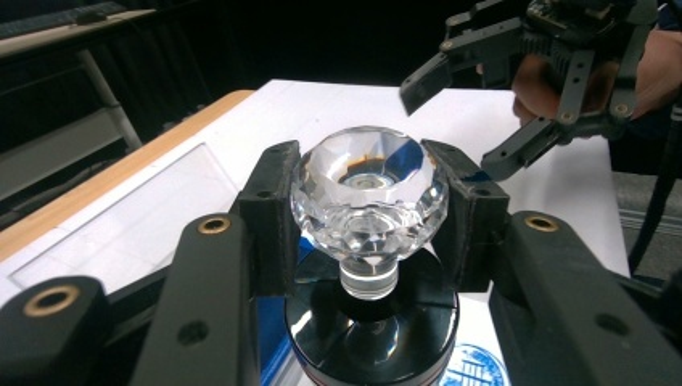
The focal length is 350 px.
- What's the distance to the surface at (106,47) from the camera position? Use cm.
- 175.9 centimeters
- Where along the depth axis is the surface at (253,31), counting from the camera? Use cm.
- 128.8 centimeters
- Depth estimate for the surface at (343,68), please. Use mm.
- 1123 millimeters
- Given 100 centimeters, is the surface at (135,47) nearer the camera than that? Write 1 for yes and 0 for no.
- 0
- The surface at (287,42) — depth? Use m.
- 1.215 meters
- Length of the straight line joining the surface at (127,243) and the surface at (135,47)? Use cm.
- 211.0 centimeters
